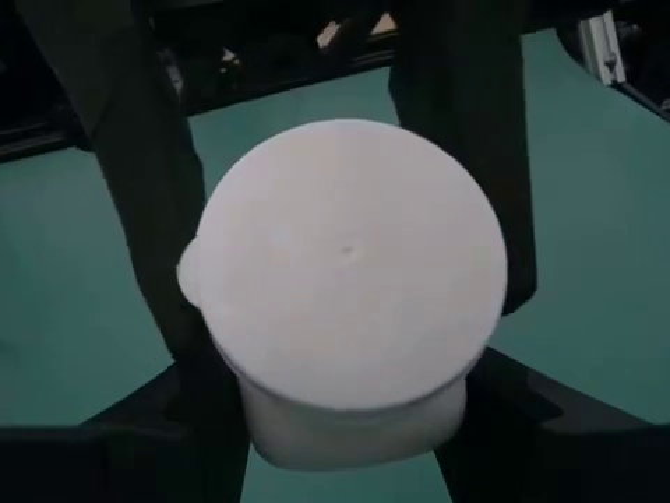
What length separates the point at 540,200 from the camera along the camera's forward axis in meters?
0.327

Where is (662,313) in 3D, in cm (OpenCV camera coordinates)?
(17.3, 3.3, 25.4)

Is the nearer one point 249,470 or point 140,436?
point 140,436

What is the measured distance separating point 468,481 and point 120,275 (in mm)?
322

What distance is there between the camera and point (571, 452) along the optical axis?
5.4 cm

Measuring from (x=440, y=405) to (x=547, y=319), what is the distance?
214 mm

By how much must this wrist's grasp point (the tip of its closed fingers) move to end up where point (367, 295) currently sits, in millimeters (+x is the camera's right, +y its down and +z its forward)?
(4, -15, -55)

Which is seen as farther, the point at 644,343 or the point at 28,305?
the point at 28,305

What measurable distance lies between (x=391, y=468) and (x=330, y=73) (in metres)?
0.415

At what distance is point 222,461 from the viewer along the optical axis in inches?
2.76

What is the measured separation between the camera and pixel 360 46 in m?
0.510

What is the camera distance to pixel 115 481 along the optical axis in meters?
0.037

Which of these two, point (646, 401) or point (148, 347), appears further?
point (148, 347)

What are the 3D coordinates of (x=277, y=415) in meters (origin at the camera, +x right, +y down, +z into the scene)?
(-0.009, 0.026, 0.070)

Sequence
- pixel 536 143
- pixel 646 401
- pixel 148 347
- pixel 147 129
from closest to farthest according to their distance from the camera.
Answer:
pixel 147 129 → pixel 646 401 → pixel 148 347 → pixel 536 143

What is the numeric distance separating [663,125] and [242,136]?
0.353m

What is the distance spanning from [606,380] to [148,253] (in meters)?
0.241

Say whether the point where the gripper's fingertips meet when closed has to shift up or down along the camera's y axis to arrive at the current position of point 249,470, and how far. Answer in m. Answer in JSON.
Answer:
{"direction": "down", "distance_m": 0.091}

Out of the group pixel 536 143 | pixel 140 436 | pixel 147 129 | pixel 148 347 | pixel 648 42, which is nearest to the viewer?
pixel 140 436

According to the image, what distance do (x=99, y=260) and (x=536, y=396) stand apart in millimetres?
362

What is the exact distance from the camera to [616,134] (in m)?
0.363

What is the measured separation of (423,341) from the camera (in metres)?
0.054

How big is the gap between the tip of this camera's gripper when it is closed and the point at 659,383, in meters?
0.200

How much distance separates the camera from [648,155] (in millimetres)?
341

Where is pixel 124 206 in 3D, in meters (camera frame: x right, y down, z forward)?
(-0.032, -0.007, 0.066)

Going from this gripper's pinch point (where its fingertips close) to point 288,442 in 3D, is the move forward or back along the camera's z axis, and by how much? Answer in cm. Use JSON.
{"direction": "back", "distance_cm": 3.9}

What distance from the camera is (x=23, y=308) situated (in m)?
0.329
